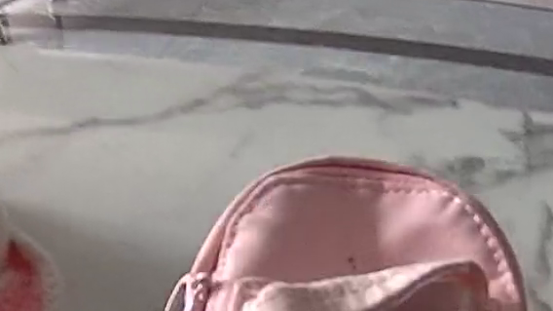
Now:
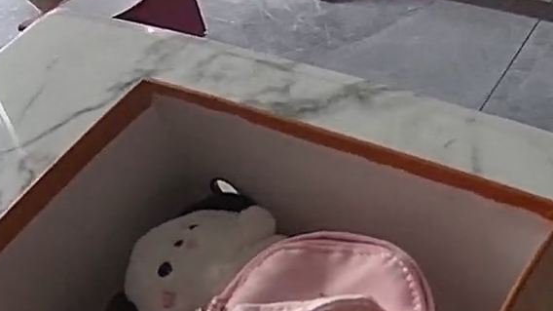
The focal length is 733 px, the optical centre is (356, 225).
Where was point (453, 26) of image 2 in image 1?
[98, 52]
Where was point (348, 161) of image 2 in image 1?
out of view
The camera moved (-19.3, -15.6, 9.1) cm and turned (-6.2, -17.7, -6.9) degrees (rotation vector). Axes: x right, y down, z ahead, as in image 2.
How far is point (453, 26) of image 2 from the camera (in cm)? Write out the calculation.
In image 1: (98, 52)
Lens distortion: too large to triangulate
Estimated depth ≈ 123.1 cm
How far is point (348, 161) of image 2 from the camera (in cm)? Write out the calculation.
In image 1: out of view, so can't triangulate
Estimated depth ≈ 29.9 cm
